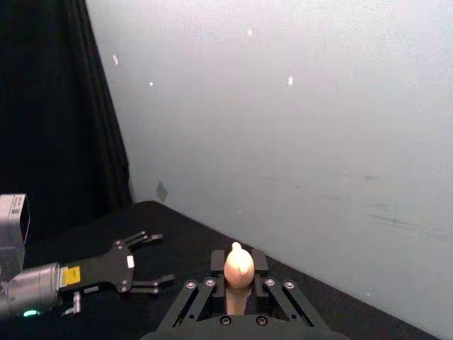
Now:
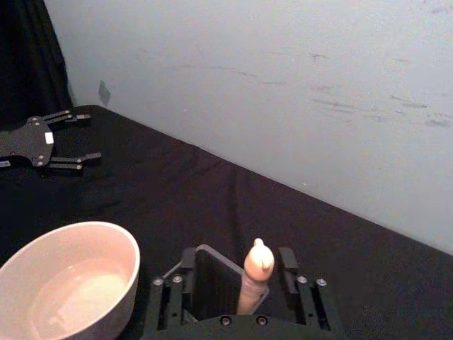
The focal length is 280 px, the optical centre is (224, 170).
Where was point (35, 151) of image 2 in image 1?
[119, 276]
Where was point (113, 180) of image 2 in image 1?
[176, 288]
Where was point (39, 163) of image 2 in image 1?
[123, 288]
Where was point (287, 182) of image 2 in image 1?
[349, 290]
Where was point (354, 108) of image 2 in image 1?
[415, 225]
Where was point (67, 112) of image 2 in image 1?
[143, 233]
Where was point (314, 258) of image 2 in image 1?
out of view
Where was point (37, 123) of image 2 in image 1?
[120, 247]
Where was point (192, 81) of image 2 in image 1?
[246, 188]
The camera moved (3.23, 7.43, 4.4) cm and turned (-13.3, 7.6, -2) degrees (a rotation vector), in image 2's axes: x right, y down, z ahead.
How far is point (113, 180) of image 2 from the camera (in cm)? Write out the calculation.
Match in image 1: (176, 288)
Lens distortion: small
Without the rotation = (176, 288) rotated by (13.3, -7.6, 2) degrees = (138, 217)
Shift in y = 217 − 180 = 37 px
Pixels from centre = 217 − 170 = 47 px
Depth = (focal length × move down − pixels from centre × move ahead) / shift = (280 × 7.43 − 47 × 4.4) / 37 = (2080.4 − 206.8) / 37 = 1873.6 / 37 = 50.6 cm
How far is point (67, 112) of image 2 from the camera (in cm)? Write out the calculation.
Match in image 1: (143, 233)
Lens distortion: small
Without the rotation = (143, 233) rotated by (13.3, -7.6, 2) degrees = (102, 165)
Shift in y = 165 − 112 = 53 px
Pixels from centre = 165 − 170 = -5 px
Depth = (focal length × move down − pixels from centre × move ahead) / shift = (280 × 7.43 − (-5) × 4.4) / 53 = (2080.4 − (-22)) / 53 = 2102.4 / 53 = 39.7 cm
